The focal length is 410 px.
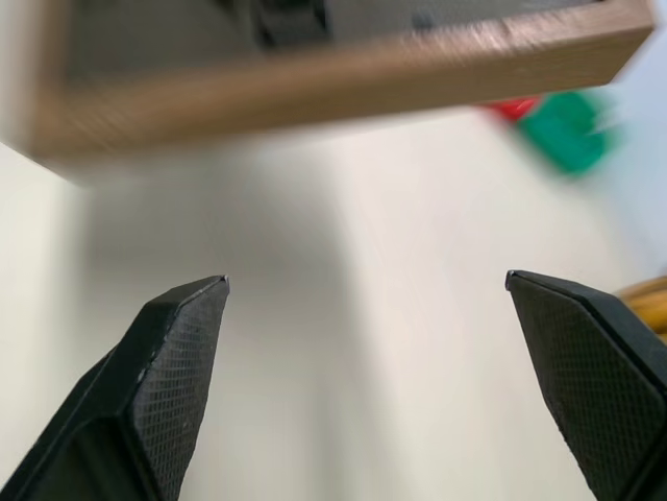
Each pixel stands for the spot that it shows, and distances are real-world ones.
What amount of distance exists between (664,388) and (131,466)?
0.247 feet

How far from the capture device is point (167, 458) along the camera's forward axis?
6.6 cm

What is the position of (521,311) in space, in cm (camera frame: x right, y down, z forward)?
(4.6, 1.5, 9.7)

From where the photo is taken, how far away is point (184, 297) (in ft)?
0.253

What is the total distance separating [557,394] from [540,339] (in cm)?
1.2

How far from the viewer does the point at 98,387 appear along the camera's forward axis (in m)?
0.059

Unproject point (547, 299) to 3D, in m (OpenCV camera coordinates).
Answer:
(0.045, 0.010, 0.084)

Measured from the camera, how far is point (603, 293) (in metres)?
0.075

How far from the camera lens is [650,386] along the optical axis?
5.7 cm

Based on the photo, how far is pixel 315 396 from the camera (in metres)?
0.190

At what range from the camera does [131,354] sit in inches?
2.49

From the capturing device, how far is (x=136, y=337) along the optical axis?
66 mm

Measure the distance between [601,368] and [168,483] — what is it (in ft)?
0.240

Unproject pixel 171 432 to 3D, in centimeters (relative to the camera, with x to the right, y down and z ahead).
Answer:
(-2.6, 3.0, 6.7)

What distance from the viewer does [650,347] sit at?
6.2 centimetres
